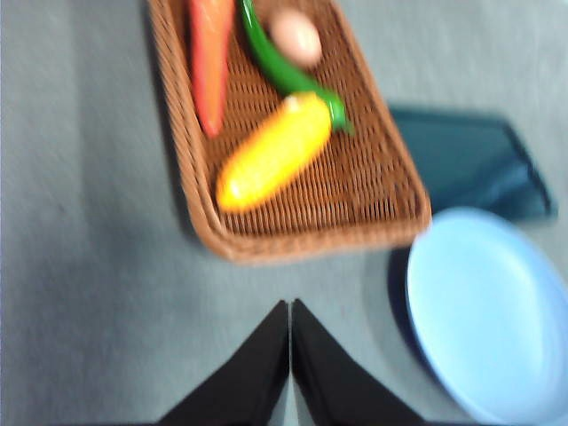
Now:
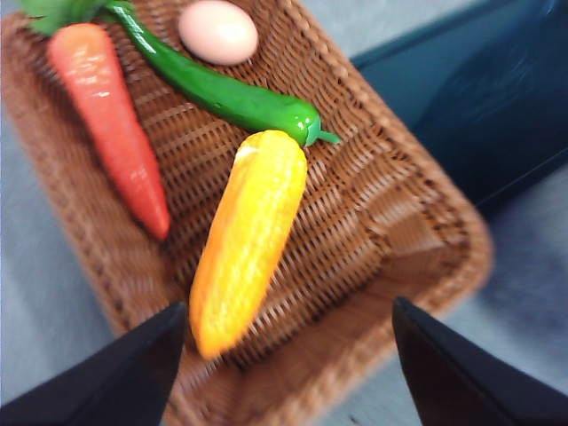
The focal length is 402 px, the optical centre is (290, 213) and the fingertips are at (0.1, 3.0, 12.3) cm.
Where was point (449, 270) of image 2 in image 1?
[403, 218]
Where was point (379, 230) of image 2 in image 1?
[356, 200]
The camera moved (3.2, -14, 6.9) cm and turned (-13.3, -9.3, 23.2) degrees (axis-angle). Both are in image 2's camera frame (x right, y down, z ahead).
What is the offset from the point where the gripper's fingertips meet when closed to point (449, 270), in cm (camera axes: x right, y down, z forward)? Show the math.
In image 1: (403, 218)
Lens distortion: small
With the camera's turn undone = (403, 218) rotated by (13.3, 9.3, -23.2) degrees = (454, 59)
Parallax in y = 59 - 270 = -211 px
Pixels from centre = 59 - 213 = -154 px
Depth = (focal length * move down - pixels from centre * move ahead) / parallax = (402 * (-14) - (-154) * 6.9) / (-211) = (-5628 - (-1062.6)) / (-211) = -4565.4 / (-211) = 21.6 cm
Right of the camera = (x - centre x) * depth / focal length = (449 - 290) * 21.6 / 402 = 8.5 cm
Down from the camera = (y - centre y) * depth / focal length = (270 - 213) * 21.6 / 402 = 3.1 cm
From the fingertips = (right, down, depth) - fingertips = (8.5, 3.1, 21.6) - (0.1, 3.0, 12.3) = (8.4, 0.1, 9.3) cm
If I closed now, would that point be between the fingertips? no
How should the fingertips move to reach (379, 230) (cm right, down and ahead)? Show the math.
In image 1: (356, 200)
Lens distortion: small
With the camera's turn undone = (356, 200) rotated by (13.3, 9.3, -23.2) degrees = (397, 63)
Parallax in y = 63 - 230 = -167 px
Pixels from centre = 63 - 213 = -150 px
Depth = (focal length * move down - pixels from centre * move ahead) / parallax = (402 * (-14) - (-150) * 6.9) / (-167) = (-5628 - (-1035)) / (-167) = -4593 / (-167) = 27.5 cm
Right of the camera = (x - centre x) * depth / focal length = (379 - 290) * 27.5 / 402 = 6.1 cm
Down from the camera = (y - centre y) * depth / focal length = (230 - 213) * 27.5 / 402 = 1.2 cm
From the fingertips = (right, down, depth) - fingertips = (6.1, 1.2, 27.5) - (0.1, 3.0, 12.3) = (6.0, -1.8, 15.2) cm
If I closed now, would that point be between the fingertips? no
